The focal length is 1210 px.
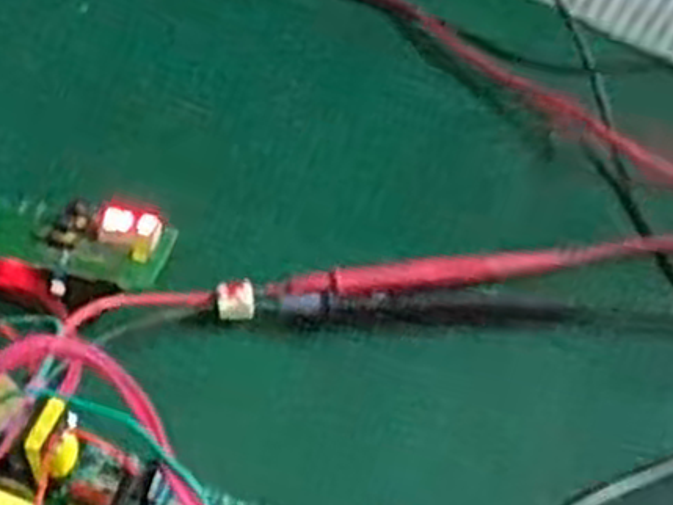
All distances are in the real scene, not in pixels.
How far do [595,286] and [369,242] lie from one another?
116mm

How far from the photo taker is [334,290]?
48.4 centimetres

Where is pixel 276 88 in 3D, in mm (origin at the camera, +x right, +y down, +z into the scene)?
(-31, -80, 599)

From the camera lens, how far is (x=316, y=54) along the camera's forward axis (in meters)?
0.604

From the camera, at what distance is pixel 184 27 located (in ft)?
2.004

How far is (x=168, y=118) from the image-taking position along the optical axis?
59.5 centimetres

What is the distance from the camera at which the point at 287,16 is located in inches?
24.13

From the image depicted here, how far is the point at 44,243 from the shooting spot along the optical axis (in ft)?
1.567

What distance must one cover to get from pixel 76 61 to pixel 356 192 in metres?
0.157

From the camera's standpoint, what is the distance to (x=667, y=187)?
1.781 ft

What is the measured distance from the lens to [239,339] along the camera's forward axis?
481mm

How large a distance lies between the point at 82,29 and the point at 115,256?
17.8cm

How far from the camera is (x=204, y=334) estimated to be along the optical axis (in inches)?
18.84

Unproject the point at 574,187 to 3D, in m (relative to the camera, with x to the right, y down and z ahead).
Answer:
(0.105, -0.028, 0.554)

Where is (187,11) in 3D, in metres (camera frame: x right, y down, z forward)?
(-0.076, -0.121, 0.614)
